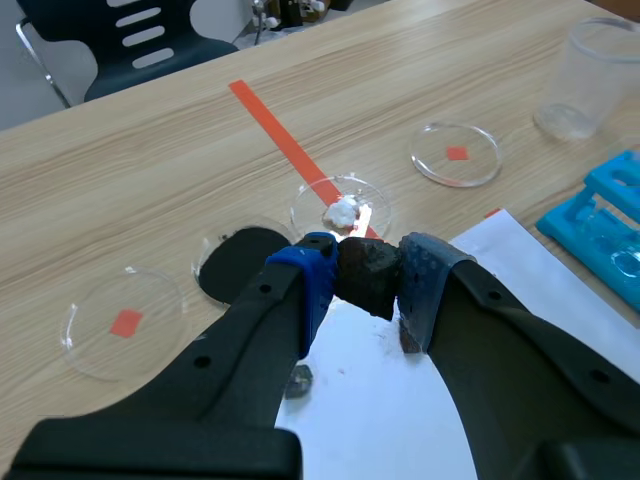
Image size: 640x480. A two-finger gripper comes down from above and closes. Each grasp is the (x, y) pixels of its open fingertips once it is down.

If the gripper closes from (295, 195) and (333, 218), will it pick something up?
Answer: No

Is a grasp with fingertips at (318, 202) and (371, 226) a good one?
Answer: Yes

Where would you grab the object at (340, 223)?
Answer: [[323, 202], [368, 226]]

